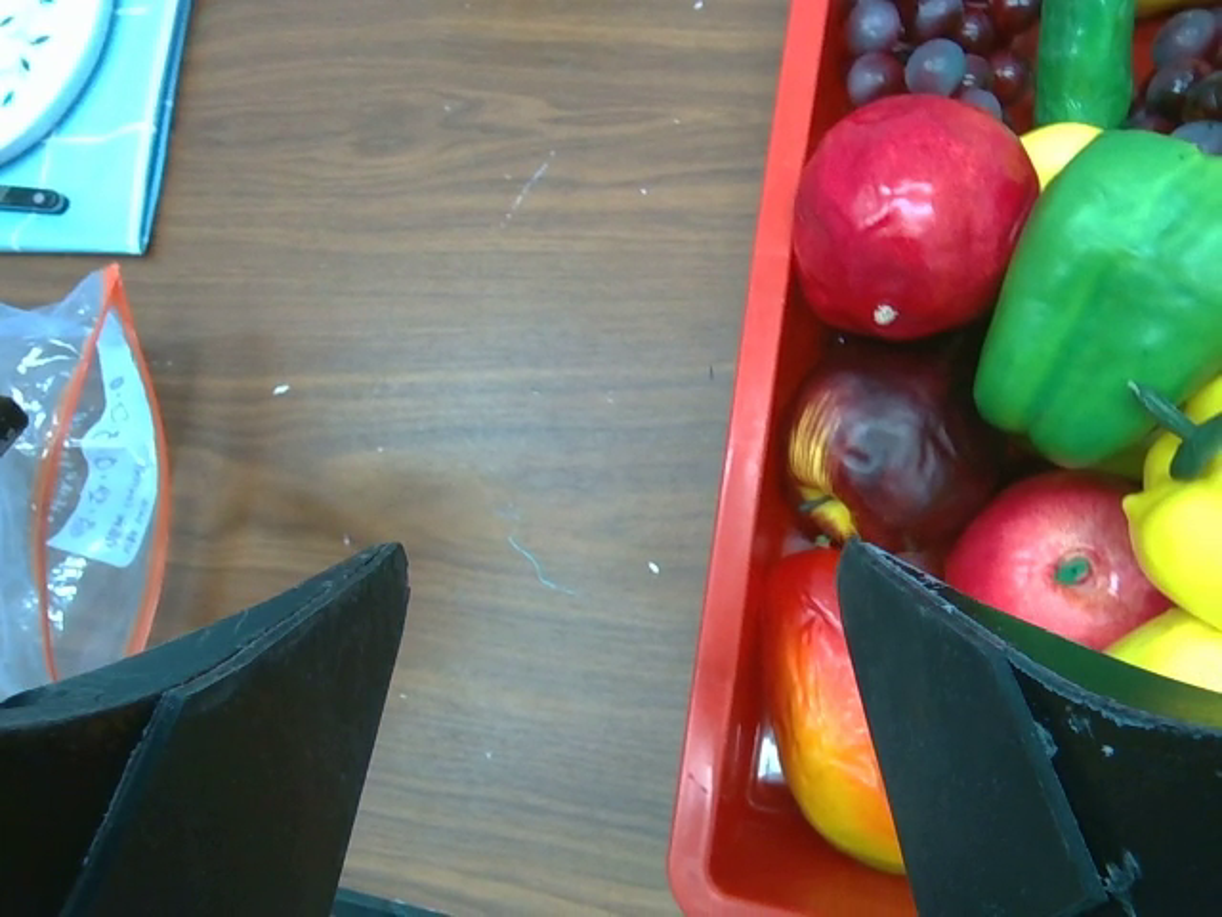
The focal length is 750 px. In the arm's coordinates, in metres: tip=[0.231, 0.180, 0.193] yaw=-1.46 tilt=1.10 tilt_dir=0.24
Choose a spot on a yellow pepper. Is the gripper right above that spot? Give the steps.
Yellow pepper: at (1173, 514)
Spot straight below the gripper: (698, 586)
Error right in the picture ≈ 0.119 m
Error up in the picture ≈ 0.013 m
Picture right, in the arm's axes = (cos(yaw), sin(yaw)) = (cos(-1.46), sin(-1.46)) = (0.111, -0.994)
Picture up, in the arm's axes = (-sin(yaw), cos(yaw)) = (0.994, 0.111)
Move = error right · picture right + error up · picture up = 0.119 · (0.111, -0.994) + 0.013 · (0.994, 0.111) = (0.026, -0.117) m
Goal = tip + move = (0.231, 0.180) + (0.026, -0.117) = (0.257, 0.063) m
Length of the move = √(0.026² + (-0.117)²) = 0.120 m
Lined up (within 0.02 m)? 0.120 ≥ 0.02, so no
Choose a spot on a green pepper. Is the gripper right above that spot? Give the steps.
Green pepper: at (1110, 300)
Spot straight below the gripper: (698, 586)
Error right in the picture ≈ 0.113 m
Error up in the picture ≈ 0.068 m
Picture right, in the arm's axes = (cos(yaw), sin(yaw)) = (cos(-1.46), sin(-1.46)) = (0.111, -0.994)
Picture up, in the arm's axes = (-sin(yaw), cos(yaw)) = (0.994, 0.111)
Move = error right · picture right + error up · picture up = 0.113 · (0.111, -0.994) + 0.068 · (0.994, 0.111) = (0.080, -0.105) m
Goal = tip + move = (0.231, 0.180) + (0.080, -0.105) = (0.311, 0.075) m
Length of the move = √(0.080² + (-0.105)²) = 0.132 m
Lined up (within 0.02 m)? 0.132 ≥ 0.02, so no
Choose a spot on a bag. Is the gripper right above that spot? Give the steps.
Bag: at (83, 476)
Spot straight below the gripper: (698, 586)
Error right in the picture ≈ -0.344 m
Error up in the picture ≈ 0.065 m
Picture right, in the arm's axes = (cos(yaw), sin(yaw)) = (cos(-1.46), sin(-1.46)) = (0.111, -0.994)
Picture up, in the arm's axes = (-sin(yaw), cos(yaw)) = (0.994, 0.111)
Move = error right · picture right + error up · picture up = -0.344 · (0.111, -0.994) + 0.065 · (0.994, 0.111) = (0.026, 0.349) m
Goal = tip + move = (0.231, 0.180) + (0.026, 0.349) = (0.257, 0.529) m
Length of the move = √(0.026² + 0.349²) = 0.350 m
Lined up (within 0.02 m)? 0.350 ≥ 0.02, so no
